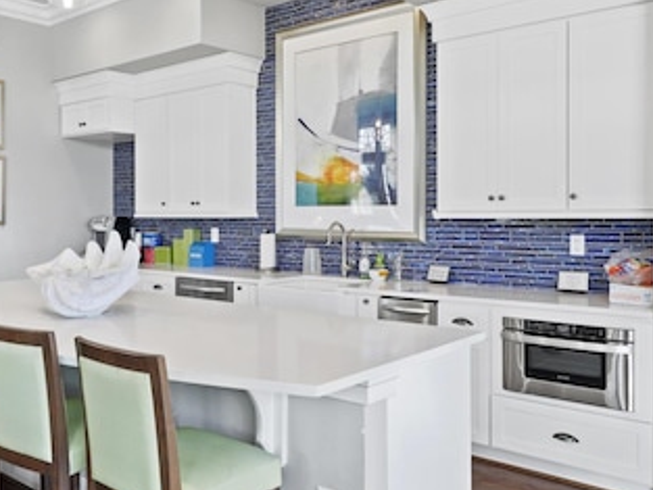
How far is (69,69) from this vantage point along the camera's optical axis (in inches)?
215

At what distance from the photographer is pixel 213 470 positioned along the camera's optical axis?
6.04 feet

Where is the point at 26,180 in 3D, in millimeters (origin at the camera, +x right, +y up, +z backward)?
(-2513, 540, -5453)

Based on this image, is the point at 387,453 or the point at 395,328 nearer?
the point at 387,453

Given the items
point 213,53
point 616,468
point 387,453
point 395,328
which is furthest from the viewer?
point 213,53

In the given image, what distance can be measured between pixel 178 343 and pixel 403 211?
2.44 metres

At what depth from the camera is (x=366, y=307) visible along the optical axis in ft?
12.8

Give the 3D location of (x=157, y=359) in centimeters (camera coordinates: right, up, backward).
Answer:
(-41, -28, -164)

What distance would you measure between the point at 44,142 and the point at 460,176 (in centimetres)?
358

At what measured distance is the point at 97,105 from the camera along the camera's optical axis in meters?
5.40

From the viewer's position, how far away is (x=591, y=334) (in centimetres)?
325

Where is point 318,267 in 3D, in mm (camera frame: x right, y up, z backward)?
(-73, -152, -4729)

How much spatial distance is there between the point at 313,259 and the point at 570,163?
71.5 inches

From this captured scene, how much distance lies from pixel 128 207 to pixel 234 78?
6.19 feet

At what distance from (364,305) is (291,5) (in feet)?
7.59

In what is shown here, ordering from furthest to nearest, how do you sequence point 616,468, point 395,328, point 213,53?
point 213,53
point 616,468
point 395,328

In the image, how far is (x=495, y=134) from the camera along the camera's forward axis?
3.78 metres

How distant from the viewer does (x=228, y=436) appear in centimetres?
224

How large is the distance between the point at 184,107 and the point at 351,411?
3749 mm

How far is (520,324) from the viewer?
342 cm

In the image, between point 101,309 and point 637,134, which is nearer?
point 101,309

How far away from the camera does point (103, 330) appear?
7.89 feet

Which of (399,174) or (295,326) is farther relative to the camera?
(399,174)
